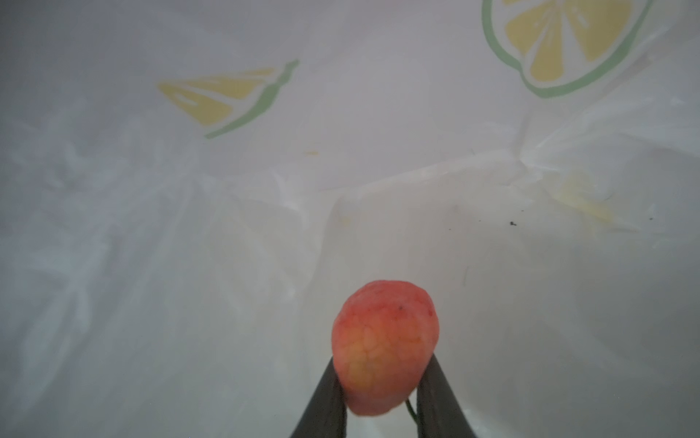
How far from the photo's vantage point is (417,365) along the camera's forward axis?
0.074m

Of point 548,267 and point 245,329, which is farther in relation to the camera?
point 245,329

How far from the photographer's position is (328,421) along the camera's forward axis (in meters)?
0.063

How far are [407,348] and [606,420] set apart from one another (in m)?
0.116

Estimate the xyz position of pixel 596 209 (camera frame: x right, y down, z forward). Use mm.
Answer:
(131, -6, 135)

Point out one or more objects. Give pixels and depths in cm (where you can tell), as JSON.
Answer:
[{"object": "red fake strawberry", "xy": [385, 338], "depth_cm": 7.3}, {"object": "crinkly white plastic bag", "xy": [227, 197]}]

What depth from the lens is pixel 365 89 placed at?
0.669ft

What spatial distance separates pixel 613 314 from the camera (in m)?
0.122

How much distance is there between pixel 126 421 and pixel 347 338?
0.823ft

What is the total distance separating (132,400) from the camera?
20.3 cm

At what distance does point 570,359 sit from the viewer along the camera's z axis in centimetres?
12.2

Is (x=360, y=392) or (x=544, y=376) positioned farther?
(x=544, y=376)

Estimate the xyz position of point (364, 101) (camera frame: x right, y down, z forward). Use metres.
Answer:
(0.004, -0.093, 0.205)

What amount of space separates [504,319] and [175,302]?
10.06 inches

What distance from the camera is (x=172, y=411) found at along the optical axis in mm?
179

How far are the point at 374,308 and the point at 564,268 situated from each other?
12.3cm

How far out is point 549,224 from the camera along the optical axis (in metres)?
0.144

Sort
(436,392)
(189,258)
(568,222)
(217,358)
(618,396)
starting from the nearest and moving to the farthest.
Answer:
(436,392) < (618,396) < (568,222) < (217,358) < (189,258)
